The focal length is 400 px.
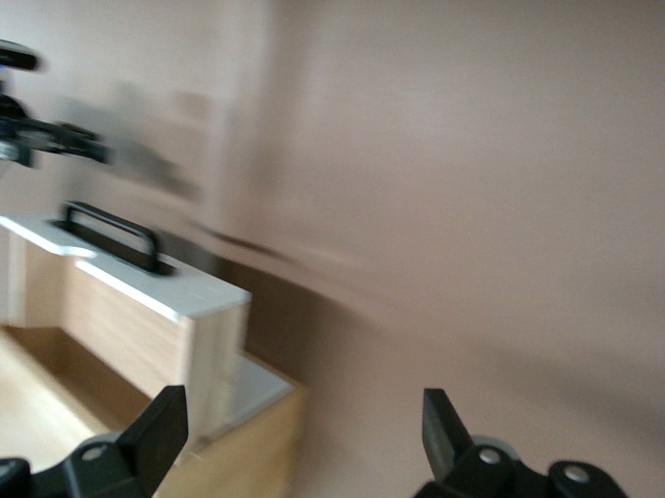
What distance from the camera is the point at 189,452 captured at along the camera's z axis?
0.360 m

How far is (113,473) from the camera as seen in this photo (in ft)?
0.319

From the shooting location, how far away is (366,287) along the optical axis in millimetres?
419

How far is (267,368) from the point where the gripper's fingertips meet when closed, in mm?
360

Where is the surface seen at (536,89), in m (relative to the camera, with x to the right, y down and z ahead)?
(0.156, -0.125, 0.309)

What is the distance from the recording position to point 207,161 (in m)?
0.526

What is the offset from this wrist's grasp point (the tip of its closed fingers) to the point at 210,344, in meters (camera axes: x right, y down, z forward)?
(-0.095, 0.021, 0.177)

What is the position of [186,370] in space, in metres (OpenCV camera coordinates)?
(-0.122, 0.099, 0.328)

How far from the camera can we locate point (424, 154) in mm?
365

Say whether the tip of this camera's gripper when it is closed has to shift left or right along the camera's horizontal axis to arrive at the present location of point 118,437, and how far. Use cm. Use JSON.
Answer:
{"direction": "left", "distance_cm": 5.2}

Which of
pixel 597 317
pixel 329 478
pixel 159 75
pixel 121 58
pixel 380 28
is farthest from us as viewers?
pixel 121 58

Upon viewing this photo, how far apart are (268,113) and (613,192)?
345 mm

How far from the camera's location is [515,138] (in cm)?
32.2

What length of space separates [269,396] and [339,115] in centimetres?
31.8

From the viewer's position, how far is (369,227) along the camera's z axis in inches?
16.01

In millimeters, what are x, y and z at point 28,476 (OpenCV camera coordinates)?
(-78, 57, 101)

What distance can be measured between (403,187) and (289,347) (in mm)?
241

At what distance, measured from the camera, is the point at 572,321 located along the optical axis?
31.7 centimetres

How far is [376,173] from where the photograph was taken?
1.293 ft

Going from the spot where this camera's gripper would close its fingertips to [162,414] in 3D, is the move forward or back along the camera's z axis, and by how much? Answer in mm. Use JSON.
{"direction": "back", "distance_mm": 35}

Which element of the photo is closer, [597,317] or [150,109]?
[597,317]

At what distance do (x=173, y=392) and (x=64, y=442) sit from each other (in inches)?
14.61

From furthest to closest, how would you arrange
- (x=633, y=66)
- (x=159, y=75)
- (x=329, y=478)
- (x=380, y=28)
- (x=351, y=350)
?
(x=159, y=75) → (x=329, y=478) → (x=351, y=350) → (x=380, y=28) → (x=633, y=66)

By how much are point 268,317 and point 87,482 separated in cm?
41.0

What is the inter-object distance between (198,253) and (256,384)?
0.202m

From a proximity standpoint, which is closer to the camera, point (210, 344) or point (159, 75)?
point (210, 344)

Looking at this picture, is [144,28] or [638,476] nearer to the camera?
[638,476]
